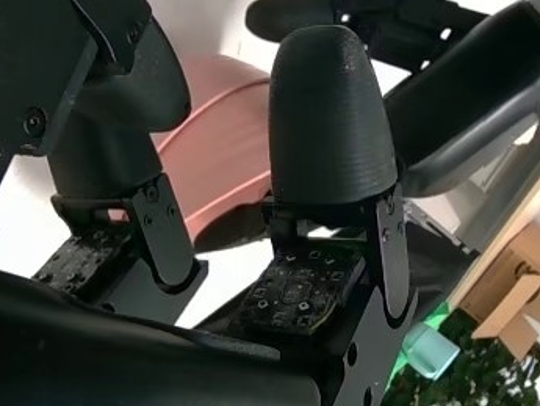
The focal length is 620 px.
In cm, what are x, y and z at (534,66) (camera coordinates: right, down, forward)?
(10.0, -5.2, 22.6)

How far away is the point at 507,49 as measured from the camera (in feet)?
0.761

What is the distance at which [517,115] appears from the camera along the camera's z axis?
0.230 metres

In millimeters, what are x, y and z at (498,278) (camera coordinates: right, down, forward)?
(789, 260, 2058)

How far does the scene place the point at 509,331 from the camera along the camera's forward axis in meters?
2.139

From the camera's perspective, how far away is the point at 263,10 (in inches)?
11.20

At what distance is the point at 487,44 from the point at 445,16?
0.121 feet

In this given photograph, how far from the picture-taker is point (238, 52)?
35.7cm

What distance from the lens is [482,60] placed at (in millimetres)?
234

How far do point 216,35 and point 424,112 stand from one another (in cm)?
14.0

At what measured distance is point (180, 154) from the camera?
0.960 ft

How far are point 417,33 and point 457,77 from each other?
0.046 meters

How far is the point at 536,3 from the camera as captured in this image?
228 millimetres

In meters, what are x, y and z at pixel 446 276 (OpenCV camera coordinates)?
(0.329, 0.137, 1.119)

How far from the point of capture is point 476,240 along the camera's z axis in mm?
1981

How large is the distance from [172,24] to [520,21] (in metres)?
0.159
